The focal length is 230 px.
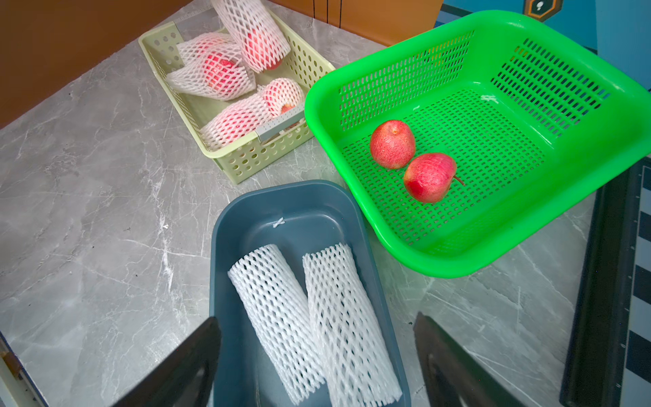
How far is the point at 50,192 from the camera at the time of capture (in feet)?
1.168

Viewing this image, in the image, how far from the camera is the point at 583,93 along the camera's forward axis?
31.0cm

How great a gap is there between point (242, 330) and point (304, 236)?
12.5 centimetres

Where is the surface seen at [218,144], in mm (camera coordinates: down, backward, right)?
(-68, -310, -135)

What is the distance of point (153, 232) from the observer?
323 millimetres

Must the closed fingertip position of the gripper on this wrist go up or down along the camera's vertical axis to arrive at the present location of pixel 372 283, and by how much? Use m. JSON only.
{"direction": "down", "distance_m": 0.031}

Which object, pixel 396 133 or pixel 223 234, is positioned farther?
pixel 396 133

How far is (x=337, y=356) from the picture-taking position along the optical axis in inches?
8.11

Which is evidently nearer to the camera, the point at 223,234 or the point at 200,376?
the point at 200,376

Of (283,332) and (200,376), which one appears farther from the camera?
(283,332)

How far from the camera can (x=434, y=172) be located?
0.276 metres

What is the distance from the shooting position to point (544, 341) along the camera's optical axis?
25.4cm

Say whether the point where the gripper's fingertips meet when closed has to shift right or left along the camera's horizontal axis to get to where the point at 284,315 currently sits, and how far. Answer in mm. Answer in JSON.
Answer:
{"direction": "left", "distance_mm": 36}

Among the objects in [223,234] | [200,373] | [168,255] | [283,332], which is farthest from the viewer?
[168,255]

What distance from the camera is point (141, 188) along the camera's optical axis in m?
0.355

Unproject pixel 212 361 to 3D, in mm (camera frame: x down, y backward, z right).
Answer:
(59, -89, -41)

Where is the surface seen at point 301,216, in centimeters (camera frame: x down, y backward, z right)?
(2.3, -32.1, -2.4)

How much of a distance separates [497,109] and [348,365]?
0.440m

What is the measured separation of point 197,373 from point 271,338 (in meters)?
0.168

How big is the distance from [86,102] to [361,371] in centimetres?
62.0

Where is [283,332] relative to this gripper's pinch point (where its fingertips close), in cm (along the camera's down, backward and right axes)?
(7.4, -13.4, -3.6)

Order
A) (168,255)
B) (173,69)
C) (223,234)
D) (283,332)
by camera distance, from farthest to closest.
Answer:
(173,69) > (168,255) > (223,234) > (283,332)

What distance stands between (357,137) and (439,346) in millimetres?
330

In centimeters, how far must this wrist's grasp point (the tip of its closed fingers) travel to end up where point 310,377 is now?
16.2

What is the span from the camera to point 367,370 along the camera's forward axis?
201 mm

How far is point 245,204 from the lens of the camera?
0.892ft
